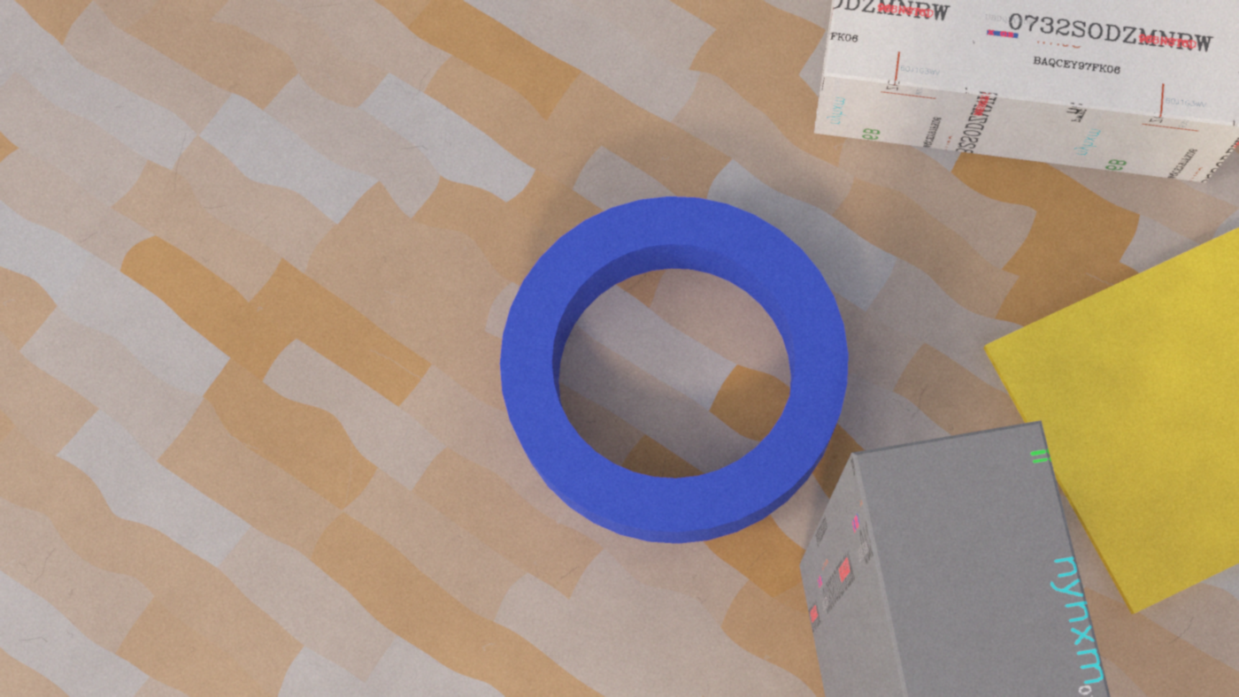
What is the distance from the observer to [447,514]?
480 millimetres

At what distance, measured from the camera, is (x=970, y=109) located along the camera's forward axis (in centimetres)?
47.3

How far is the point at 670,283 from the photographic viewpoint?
1.633ft

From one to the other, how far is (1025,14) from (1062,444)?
13.6 centimetres

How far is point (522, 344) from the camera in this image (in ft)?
1.540

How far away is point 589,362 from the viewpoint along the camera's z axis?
1.614ft

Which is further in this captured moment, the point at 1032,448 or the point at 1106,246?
the point at 1106,246

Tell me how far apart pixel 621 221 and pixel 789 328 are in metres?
0.064

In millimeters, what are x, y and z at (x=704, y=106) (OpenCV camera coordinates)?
(29, -84, 515)

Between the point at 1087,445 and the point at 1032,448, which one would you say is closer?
the point at 1032,448

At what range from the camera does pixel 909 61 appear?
466mm

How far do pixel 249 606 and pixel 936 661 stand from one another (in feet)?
0.845

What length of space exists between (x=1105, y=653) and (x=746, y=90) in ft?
0.718

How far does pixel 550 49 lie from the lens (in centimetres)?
52.4

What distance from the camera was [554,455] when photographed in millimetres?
459

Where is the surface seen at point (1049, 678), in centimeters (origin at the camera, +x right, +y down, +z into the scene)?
(8.4, 6.4, 29.1)

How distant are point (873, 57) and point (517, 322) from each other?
13.9 cm

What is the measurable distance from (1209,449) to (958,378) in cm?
8.0

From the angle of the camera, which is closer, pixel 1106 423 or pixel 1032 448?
pixel 1032 448

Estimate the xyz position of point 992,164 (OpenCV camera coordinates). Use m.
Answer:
(0.126, -0.062, 0.503)

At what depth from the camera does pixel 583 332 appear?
1.623 ft
